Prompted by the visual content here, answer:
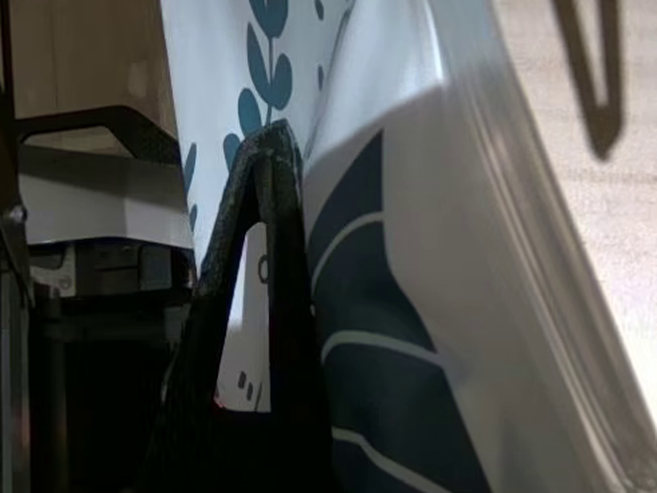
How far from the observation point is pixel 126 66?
1108 millimetres

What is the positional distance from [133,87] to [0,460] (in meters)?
0.765

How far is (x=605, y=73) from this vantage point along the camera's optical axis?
247mm

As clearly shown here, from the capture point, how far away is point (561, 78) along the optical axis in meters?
0.248

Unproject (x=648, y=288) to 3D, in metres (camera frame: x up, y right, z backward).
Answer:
(-0.010, 0.083, -0.237)

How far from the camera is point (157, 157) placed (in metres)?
0.819

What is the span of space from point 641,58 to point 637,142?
24 mm

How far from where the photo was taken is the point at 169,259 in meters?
0.807

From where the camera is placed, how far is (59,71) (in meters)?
1.122

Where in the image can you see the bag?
[442,259]

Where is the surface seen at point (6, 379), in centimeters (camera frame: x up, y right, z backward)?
(-6.7, -16.2, -42.3)

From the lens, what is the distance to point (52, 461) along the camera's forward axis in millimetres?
485

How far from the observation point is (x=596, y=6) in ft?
0.820

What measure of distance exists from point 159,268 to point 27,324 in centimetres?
34.8
